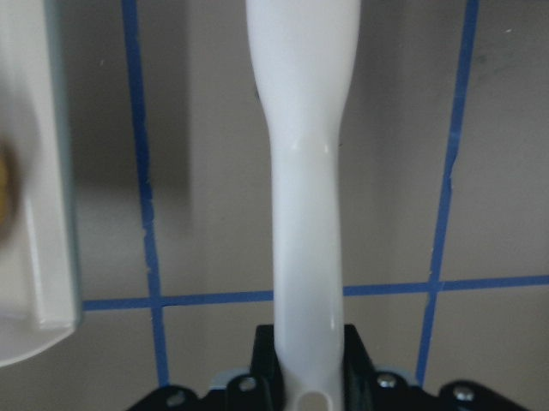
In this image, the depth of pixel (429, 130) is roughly 0.318 m.
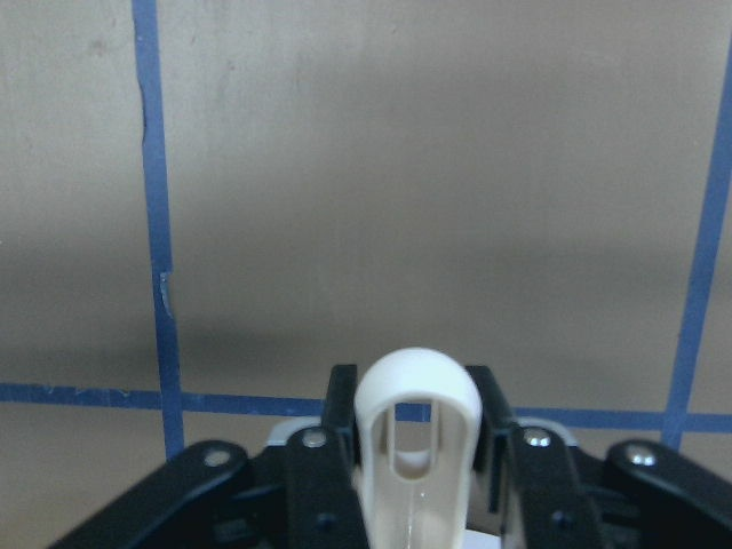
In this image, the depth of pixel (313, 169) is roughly 0.230 m.
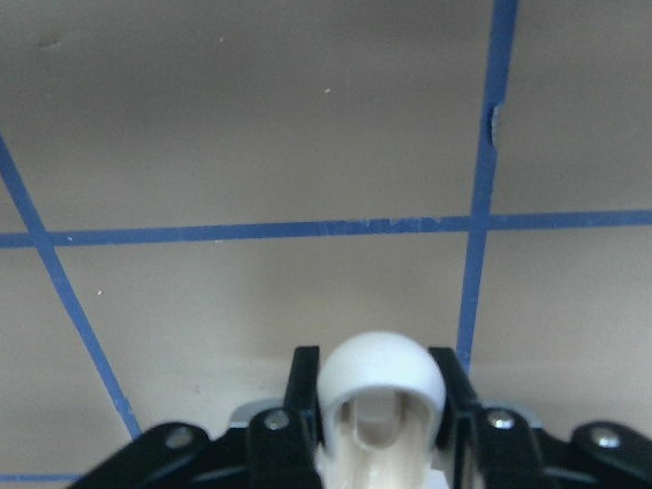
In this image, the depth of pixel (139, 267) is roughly 0.303 m.
